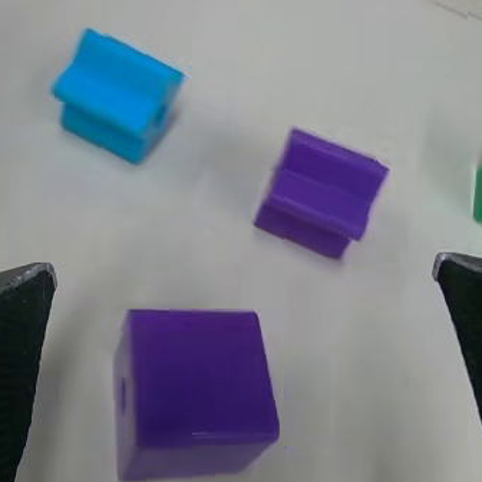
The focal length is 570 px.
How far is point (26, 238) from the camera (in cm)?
15.4
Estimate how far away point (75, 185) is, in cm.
17.0
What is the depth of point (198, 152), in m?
0.190
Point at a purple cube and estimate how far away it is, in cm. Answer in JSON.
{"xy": [195, 392], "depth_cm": 10.8}
